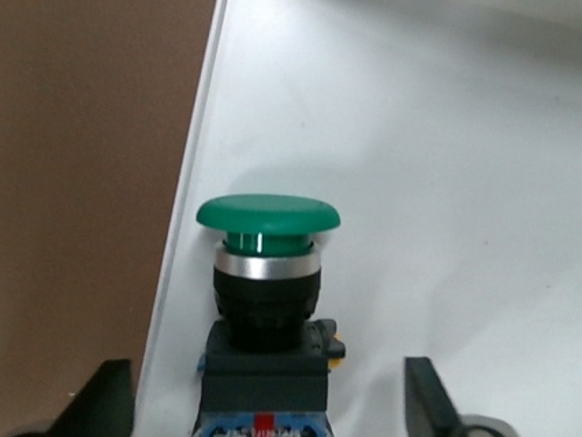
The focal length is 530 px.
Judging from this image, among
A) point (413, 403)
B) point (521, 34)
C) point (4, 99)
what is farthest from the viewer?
point (4, 99)

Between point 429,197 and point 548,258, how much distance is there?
0.045 metres

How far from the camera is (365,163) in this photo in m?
0.166

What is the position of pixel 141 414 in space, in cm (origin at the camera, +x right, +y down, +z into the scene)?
(-4.7, 6.1, 17.0)

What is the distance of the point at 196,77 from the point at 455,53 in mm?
122

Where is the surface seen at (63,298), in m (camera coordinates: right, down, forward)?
(-0.104, 0.036, 0.247)

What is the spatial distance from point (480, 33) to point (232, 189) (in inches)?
3.62

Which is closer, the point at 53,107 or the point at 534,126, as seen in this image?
the point at 534,126

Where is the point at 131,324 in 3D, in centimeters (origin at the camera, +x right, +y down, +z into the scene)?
(-7.3, 4.9, 24.9)

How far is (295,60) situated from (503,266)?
9.4 centimetres

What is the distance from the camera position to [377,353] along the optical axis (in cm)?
17.3

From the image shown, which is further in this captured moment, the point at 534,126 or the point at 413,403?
the point at 534,126

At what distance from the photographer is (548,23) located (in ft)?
0.532

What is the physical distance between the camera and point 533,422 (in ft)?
0.587

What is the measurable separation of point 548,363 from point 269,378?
99 millimetres

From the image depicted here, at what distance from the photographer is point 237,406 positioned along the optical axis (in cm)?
13.8

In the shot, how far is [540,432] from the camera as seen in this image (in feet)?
0.588

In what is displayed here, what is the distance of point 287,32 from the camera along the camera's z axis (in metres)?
0.160

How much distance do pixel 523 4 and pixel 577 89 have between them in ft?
0.110

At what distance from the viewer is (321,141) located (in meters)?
0.164

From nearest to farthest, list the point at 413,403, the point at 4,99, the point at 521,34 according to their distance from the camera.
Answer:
the point at 413,403, the point at 521,34, the point at 4,99

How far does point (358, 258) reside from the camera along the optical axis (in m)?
0.169

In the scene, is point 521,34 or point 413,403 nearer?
point 413,403
